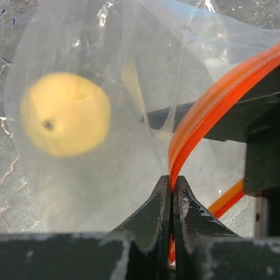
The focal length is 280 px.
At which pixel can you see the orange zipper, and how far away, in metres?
[230, 80], 0.125 metres

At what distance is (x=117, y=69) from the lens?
0.34m

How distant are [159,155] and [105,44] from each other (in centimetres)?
14.7

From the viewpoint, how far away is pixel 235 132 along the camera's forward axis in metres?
0.18

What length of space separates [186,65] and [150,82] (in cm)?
4.9

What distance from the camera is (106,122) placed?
34.3 cm

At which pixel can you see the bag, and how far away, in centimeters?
(86,44), 33.2 centimeters

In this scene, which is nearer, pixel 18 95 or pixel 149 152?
pixel 18 95

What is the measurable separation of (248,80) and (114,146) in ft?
0.79

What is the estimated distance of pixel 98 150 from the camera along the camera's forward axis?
1.127 ft

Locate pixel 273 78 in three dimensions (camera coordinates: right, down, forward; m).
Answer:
(0.068, -0.031, 0.135)

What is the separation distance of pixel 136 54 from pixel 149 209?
0.28m

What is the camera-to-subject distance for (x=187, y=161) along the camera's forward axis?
1.201 ft

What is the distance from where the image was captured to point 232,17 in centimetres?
36.3

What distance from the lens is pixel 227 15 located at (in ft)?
1.19

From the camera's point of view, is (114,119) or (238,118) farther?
(114,119)

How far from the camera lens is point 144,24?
0.34 metres

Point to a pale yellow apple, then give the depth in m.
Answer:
(66, 113), 0.334 m

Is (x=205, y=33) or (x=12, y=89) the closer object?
(x=12, y=89)

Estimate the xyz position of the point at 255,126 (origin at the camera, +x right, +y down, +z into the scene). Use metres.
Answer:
(0.074, -0.009, 0.170)
